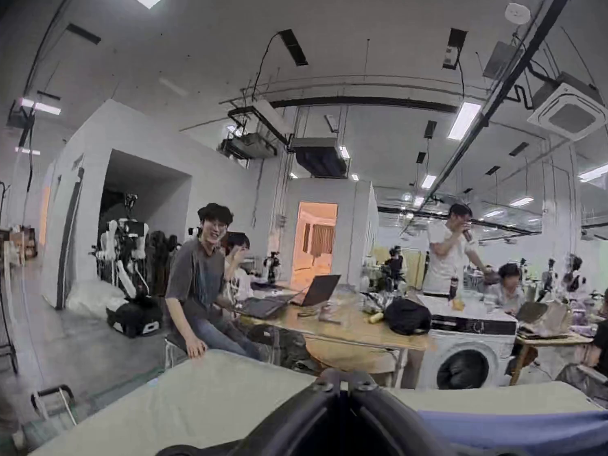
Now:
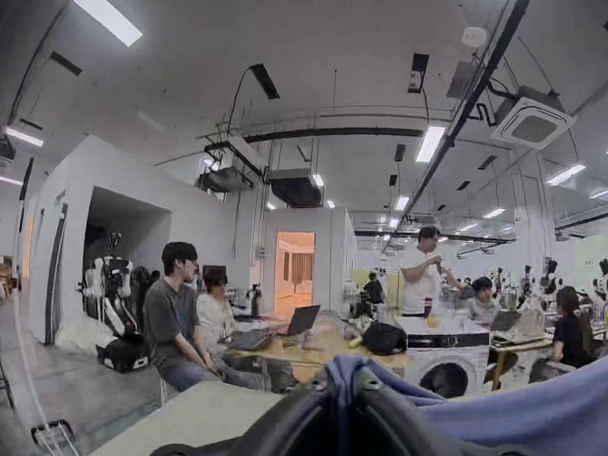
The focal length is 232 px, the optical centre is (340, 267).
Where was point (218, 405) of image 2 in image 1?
[222, 376]
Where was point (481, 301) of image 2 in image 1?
[507, 289]
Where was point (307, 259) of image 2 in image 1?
[328, 232]
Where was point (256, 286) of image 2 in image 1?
[274, 254]
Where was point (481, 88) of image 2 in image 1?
[520, 69]
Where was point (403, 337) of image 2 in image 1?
[427, 317]
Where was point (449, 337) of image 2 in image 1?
[475, 322]
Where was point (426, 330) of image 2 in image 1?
[451, 312]
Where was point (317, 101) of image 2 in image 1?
[346, 71]
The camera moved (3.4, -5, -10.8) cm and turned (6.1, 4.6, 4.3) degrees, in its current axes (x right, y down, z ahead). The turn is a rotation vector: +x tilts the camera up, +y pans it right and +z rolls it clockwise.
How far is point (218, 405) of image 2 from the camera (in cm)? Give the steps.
Match in image 1: (222, 376)
Lens distortion: too large to triangulate
Estimated depth ~ 81.4 cm
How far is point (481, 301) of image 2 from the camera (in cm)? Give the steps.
Match in image 1: (507, 289)
Lens distortion: too large to triangulate
Estimated depth ~ 217.1 cm
